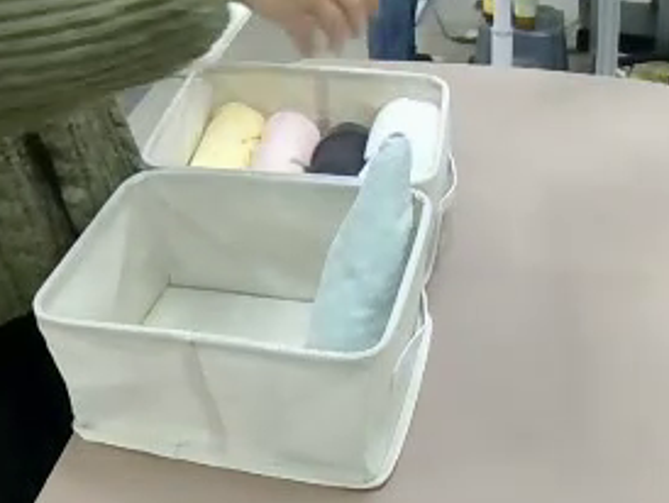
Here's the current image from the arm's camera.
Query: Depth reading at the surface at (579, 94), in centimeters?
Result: Maybe 118.5 centimetres.
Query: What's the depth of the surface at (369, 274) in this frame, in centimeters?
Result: 67.6 centimetres.
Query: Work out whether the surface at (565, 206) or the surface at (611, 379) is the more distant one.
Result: The surface at (565, 206), I'd say.
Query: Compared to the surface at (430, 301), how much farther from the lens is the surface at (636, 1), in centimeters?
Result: Depth difference is 226.3 centimetres.
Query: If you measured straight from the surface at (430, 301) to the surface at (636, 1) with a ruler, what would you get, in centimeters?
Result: approx 268.3 centimetres
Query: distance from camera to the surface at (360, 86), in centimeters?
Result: Depth: 96.5 centimetres.
